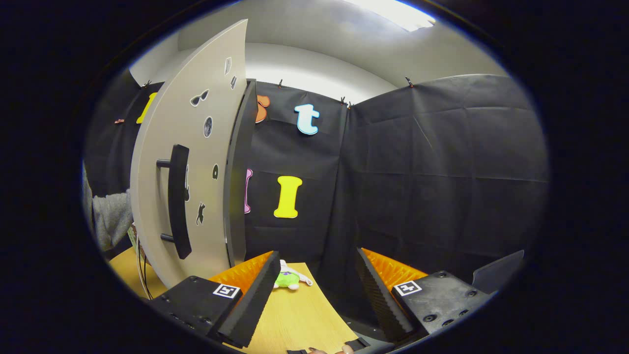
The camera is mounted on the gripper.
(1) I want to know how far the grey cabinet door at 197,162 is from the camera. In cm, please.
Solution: 19.8 centimeters
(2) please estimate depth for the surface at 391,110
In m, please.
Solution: 0.732 meters
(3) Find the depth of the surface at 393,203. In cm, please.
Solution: 67.4 centimeters
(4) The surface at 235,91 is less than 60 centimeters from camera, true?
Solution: yes
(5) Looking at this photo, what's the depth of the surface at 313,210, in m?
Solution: 0.992 meters
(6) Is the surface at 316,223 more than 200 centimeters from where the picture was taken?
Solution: no
